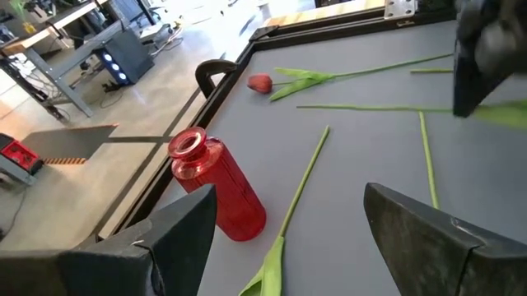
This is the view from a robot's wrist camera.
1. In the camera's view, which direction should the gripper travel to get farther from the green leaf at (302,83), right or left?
left
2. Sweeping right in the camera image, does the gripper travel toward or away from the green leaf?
toward
